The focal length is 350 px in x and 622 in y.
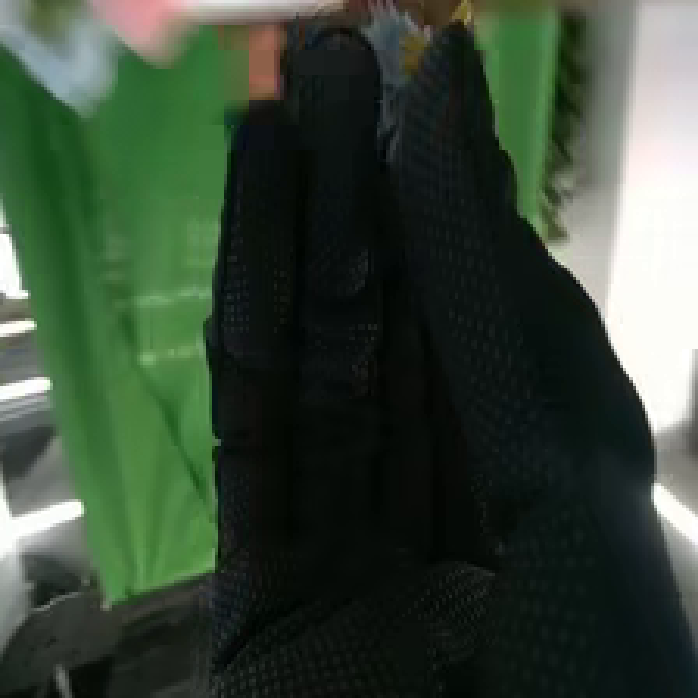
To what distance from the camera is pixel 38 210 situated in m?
1.07

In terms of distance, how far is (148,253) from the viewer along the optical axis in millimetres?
1186

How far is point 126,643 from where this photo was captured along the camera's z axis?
240.5 cm

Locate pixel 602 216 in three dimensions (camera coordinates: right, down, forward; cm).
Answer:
(188.5, -55.1, 262.3)

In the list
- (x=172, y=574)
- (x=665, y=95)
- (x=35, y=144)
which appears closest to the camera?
(x=35, y=144)

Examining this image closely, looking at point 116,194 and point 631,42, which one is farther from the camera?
point 631,42

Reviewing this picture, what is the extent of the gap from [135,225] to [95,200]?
117mm

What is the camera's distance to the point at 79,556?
290.5 cm

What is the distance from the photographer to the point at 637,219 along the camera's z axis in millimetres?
2479

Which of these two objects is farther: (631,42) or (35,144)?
(631,42)

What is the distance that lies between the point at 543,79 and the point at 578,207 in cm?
176.7

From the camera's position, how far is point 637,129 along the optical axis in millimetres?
2381

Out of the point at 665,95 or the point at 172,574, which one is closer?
the point at 172,574

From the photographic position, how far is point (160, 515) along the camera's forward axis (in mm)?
1359

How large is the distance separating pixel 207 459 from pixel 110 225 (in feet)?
1.87

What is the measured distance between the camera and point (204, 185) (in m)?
1.20

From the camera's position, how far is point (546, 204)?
311.2 centimetres

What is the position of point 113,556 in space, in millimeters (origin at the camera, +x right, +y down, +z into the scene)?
(-917, 453, 1341)

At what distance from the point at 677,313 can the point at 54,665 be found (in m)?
4.67

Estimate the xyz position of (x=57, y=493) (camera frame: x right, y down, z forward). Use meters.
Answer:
(-2.484, 0.698, 2.942)

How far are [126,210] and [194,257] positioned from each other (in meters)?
0.22

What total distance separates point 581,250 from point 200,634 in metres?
3.30

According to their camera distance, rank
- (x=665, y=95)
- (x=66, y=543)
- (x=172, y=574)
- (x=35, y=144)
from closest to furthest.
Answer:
(x=35, y=144) → (x=172, y=574) → (x=665, y=95) → (x=66, y=543)
